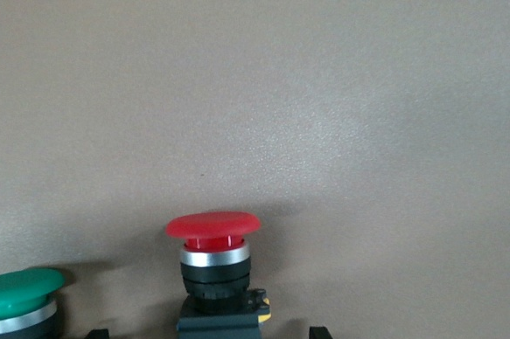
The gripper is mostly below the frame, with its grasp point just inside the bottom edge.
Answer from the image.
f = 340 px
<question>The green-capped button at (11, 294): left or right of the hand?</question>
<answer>Left.</answer>
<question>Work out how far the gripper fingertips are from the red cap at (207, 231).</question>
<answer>Around 58 millimetres.</answer>
